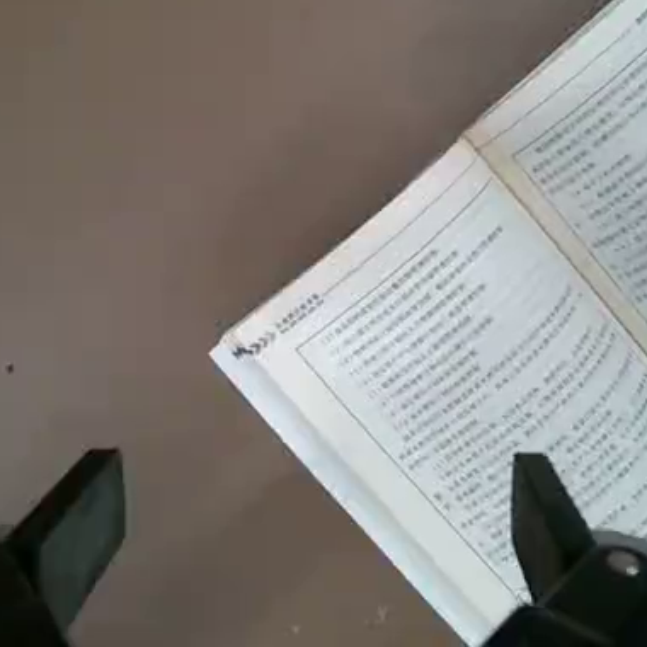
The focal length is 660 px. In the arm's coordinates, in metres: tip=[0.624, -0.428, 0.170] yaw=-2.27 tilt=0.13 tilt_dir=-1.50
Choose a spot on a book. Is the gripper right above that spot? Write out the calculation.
Book: pixel (610, 307)
Going straight down, the gripper lands at: (313, 350)
Gap right in the picture ≈ 0.145 m
Gap up in the picture ≈ 0.016 m
Picture right, in the arm's axes = (cos(yaw), sin(yaw)) = (cos(-2.27), sin(-2.27)) = (-0.644, -0.765)
Picture up, in the arm's axes = (-sin(yaw), cos(yaw)) = (0.765, -0.644)
Move = gap right * picture right + gap up * picture up = 0.145 * (-0.644, -0.765) + 0.016 * (0.765, -0.644) = (-0.081, -0.121) m
Goal = tip + move = (0.624, -0.428) + (-0.081, -0.121) = (0.543, -0.549) m
Distance to move = sqrt((-0.081)^2 + (-0.121)^2) = 0.146 m
Lined up (within 0.02 m)? 0.146 >= 0.02, so no
